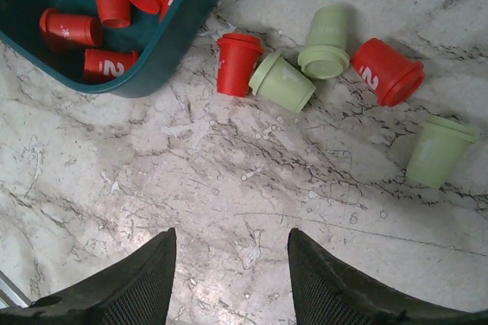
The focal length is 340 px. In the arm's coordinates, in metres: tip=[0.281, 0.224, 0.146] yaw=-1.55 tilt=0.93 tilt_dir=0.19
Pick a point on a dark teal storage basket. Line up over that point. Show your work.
Dark teal storage basket: pixel (11, 11)
Where the gripper would land: (267, 226)
Offset right in the picture ~ -0.200 m
Offset up in the picture ~ 0.176 m
Picture right, in the arm's axes = (cos(yaw), sin(yaw)) = (cos(-1.55), sin(-1.55)) = (0.021, -1.000)
Picture up, in the arm's axes = (-sin(yaw), cos(yaw)) = (1.000, 0.021)
Move = offset right * picture right + offset up * picture up = -0.200 * (0.021, -1.000) + 0.176 * (1.000, 0.021) = (0.172, 0.204) m
Target = tip + move = (0.281, 0.224) + (0.172, 0.204) = (0.453, 0.428) m
Length of the move = sqrt(0.172**2 + 0.204**2) = 0.267 m
Lined up before moving (within 0.02 m)? 0.267 >= 0.02, so no
